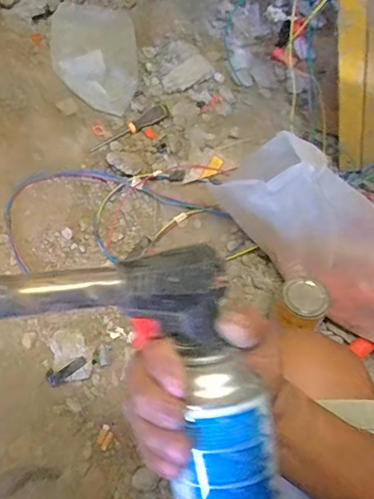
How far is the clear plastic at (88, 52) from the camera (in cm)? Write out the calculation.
Edges: (94, 5), (94, 109)
Actual size ≈ 24.4 cm
Size in the image = 109 - 5 = 104 px
Focal length ≈ 480 px
Depth = focal length · actual size / size in the image = 480 · 24.4 / 104 = 112.6 cm
